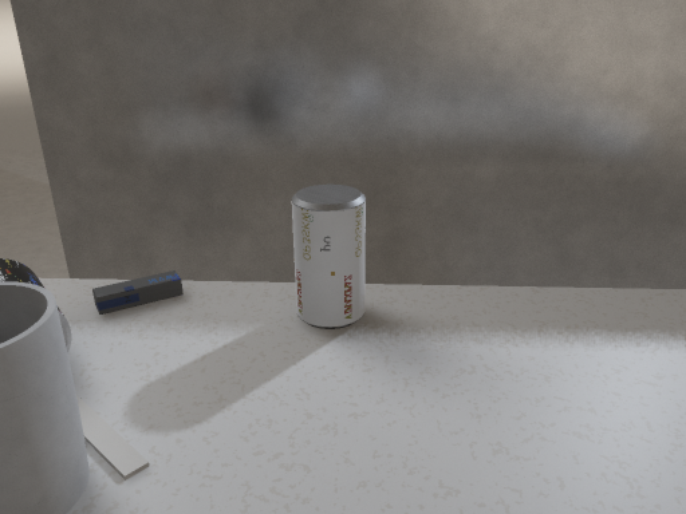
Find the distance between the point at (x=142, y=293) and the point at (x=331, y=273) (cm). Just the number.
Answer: 20.4
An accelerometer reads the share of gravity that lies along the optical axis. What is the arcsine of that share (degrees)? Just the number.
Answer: 24
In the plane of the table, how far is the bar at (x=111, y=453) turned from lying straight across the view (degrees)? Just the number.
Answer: 43
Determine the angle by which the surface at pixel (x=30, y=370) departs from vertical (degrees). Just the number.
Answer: 0
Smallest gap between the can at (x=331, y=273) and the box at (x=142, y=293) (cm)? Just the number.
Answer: 12.6
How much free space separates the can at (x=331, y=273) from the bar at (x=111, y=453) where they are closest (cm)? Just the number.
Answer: 19.5
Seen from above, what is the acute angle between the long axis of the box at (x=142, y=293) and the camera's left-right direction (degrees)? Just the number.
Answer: 30
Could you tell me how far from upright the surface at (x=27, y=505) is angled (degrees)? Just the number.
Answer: 2
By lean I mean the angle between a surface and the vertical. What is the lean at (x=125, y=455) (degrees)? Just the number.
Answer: 90
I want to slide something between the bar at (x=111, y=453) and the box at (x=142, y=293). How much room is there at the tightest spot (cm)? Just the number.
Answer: 11.9
